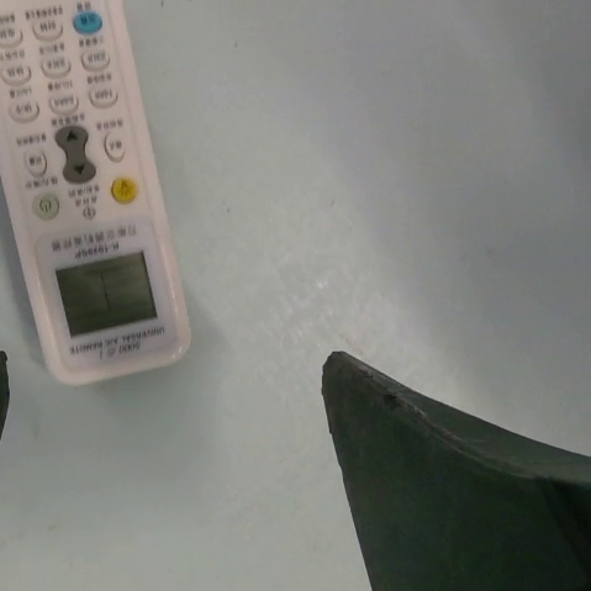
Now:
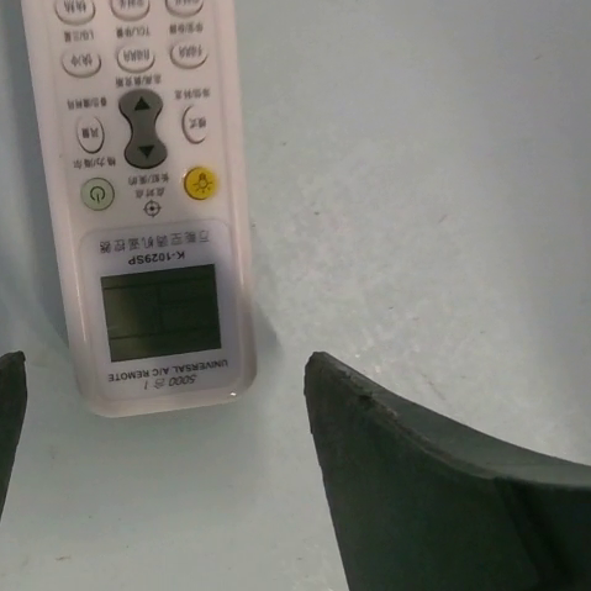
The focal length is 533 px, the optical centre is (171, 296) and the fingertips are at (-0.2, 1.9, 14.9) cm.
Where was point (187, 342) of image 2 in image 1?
[129, 315]
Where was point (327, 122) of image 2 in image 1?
[225, 139]
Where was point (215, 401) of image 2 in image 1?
[158, 363]
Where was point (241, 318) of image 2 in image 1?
[170, 292]
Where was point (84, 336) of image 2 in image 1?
[47, 318]
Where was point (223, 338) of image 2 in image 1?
[158, 309]
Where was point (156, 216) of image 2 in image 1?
[92, 218]
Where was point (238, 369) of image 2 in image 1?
[174, 335]
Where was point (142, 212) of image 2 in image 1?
[81, 217]
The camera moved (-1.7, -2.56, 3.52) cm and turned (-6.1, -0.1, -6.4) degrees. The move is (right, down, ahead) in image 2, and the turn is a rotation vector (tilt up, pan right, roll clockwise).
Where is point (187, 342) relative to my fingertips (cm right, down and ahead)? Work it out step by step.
Match in image 1: (129, 315)
Lens distortion: small
With the camera's turn undone = (129, 315) rotated by (6.1, 0.1, 6.4) degrees = (131, 254)
Parallax in y = 254 - 342 = -88 px
Pixels from centre = 254 - 296 = -42 px
Depth = (focal length · move down - pixels from centre · move ahead) / parallax = (533 · (-2.56) - (-42) · 3.52) / (-88) = (-1364.48 - (-147.84)) / (-88) = -1216.64 / (-88) = 13.8 cm
Right of the camera = (x - centre x) · depth / focal length = (187 - 171) · 13.8 / 533 = 0.4 cm
Down from the camera = (y - centre y) · depth / focal length = (342 - 296) · 13.8 / 533 = 1.2 cm
From the fingertips = (right, down, depth) - fingertips = (0.4, 1.2, 13.8) - (-0.2, 1.9, 14.9) = (0.6, -0.7, -1.1) cm
If I closed now, would that point be between the fingertips? maybe
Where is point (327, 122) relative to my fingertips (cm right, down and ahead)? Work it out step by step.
Match in image 1: (225, 139)
Lens distortion: small
With the camera's turn undone = (225, 139) rotated by (6.1, 0.1, 6.4) degrees = (249, 83)
Parallax in x = 249 - 327 = -78 px
Pixels from centre = 249 - 171 = 78 px
Depth = (focal length · move right - pixels from centre · move ahead) / parallax = (533 · (-1.7) - 78 · 3.52) / (-78) = (-906.1 - 274.56) / (-78) = -1180.66 / (-78) = 15.1 cm
Right of the camera = (x - centre x) · depth / focal length = (327 - 171) · 15.1 / 533 = 4.4 cm
Down from the camera = (y - centre y) · depth / focal length = (122 - 296) · 15.1 / 533 = -4.9 cm
From the fingertips = (right, down, depth) - fingertips = (4.4, -4.9, 15.1) - (-0.2, 1.9, 14.9) = (4.6, -6.8, 0.2) cm
If I closed now, would that point be between the fingertips? no
